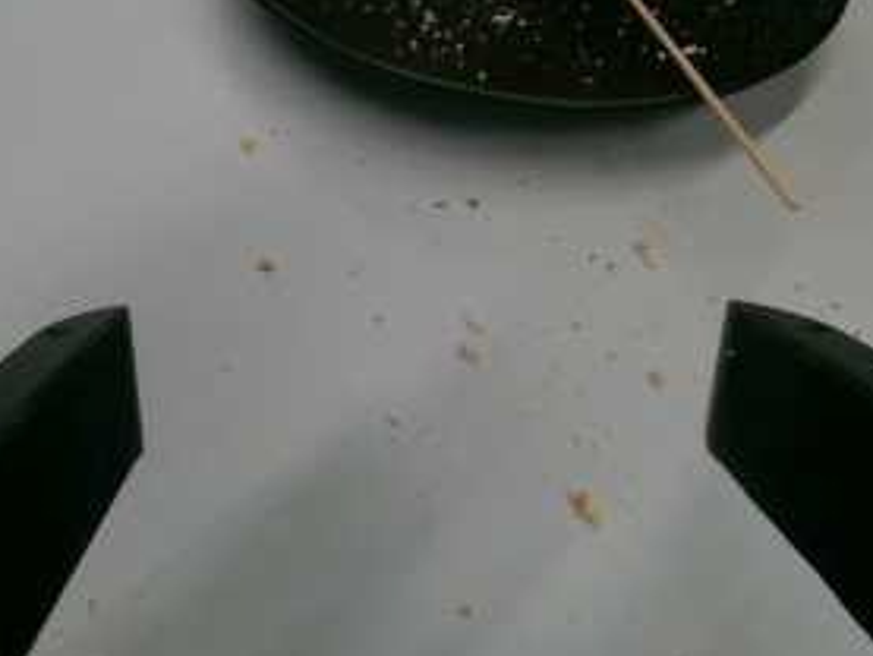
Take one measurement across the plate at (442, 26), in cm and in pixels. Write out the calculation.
Real span ≈ 16.6 cm
Opposite edges: (272, 14), (843, 14)
Apparent span = 843 - 272 = 571 px
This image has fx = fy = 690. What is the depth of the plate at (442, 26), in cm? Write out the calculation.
Distance from the camera = focal length * real span / apparent span = 690 * 16.6 / 571 = 20.1 cm
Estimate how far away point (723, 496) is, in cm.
14.2
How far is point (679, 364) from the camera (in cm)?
15.9
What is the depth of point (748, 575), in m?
0.13
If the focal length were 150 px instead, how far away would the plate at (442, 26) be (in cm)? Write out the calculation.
Distance from the camera = focal length * real span / apparent span = 150 * 16.6 / 571 = 4.4 cm
